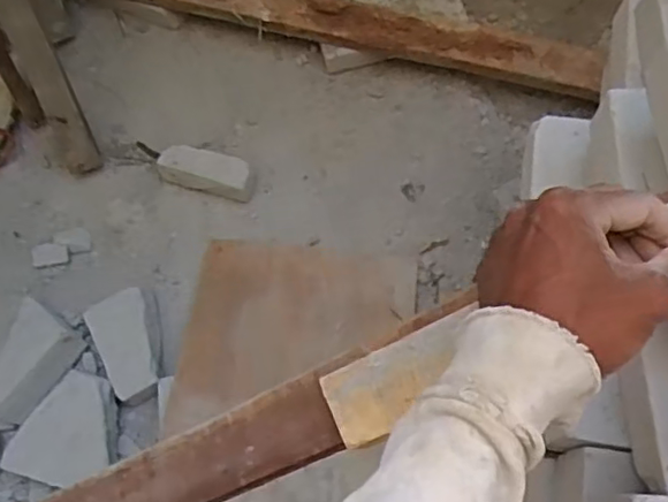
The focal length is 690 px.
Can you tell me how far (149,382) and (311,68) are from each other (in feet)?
2.608

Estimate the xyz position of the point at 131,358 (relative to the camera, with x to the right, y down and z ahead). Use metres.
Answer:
(-0.395, 0.210, 1.349)

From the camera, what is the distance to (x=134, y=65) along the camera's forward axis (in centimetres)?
166.5

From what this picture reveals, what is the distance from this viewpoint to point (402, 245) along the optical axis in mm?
1482

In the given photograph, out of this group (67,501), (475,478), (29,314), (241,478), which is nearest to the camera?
(475,478)

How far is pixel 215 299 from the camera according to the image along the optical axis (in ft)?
4.444

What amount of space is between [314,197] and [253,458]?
40.16 inches

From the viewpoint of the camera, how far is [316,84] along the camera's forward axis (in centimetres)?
160.4

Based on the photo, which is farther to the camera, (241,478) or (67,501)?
(67,501)

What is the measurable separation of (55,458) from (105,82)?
855 millimetres

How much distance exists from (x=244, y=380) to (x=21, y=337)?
1.476ft

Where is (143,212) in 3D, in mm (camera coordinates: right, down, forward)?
(-424, -86, 1536)

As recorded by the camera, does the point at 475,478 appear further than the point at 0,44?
No

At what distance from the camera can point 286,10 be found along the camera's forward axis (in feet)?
4.984

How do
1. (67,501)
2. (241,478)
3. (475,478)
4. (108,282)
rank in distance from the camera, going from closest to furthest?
(475,478) < (241,478) < (67,501) < (108,282)

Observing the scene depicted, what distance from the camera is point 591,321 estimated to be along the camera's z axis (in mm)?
325

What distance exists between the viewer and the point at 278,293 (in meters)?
1.381

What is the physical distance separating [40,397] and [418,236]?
0.827m

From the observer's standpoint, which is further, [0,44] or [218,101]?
[218,101]

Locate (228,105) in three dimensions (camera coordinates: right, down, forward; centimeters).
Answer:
(-24.7, -34.2, 161.9)

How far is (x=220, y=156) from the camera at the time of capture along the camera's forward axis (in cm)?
147.3

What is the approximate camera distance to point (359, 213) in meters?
1.494

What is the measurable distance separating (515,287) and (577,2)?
1.467m
